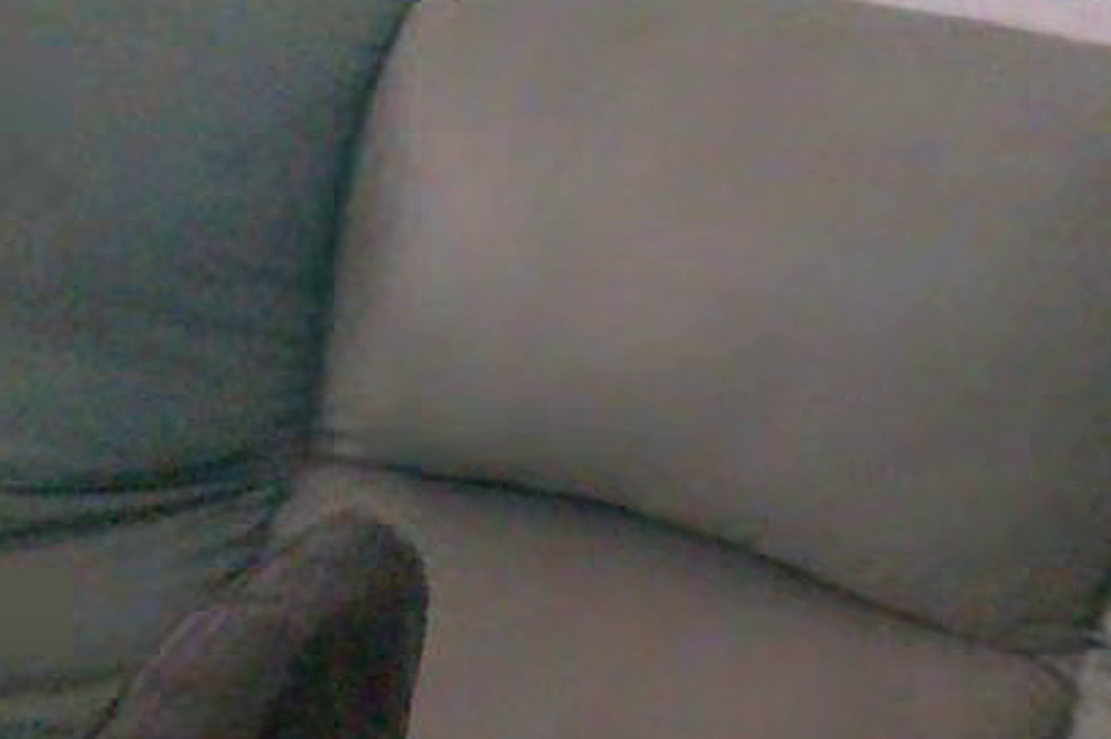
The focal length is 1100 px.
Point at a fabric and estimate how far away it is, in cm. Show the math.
Pixel: (818, 281)
Opposite edges: (710, 533), (838, 2)
Size in the image = sqrt((838 - 710)^2 + (533 - 2)^2) = 546 px
True size ≈ 30.2 cm
Distance from the camera = focal length * true size / size in the image = 1100 * 30.2 / 546 = 60.8 cm
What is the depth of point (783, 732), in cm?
63.1
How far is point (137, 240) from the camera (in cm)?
65.9
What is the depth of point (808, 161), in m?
0.582
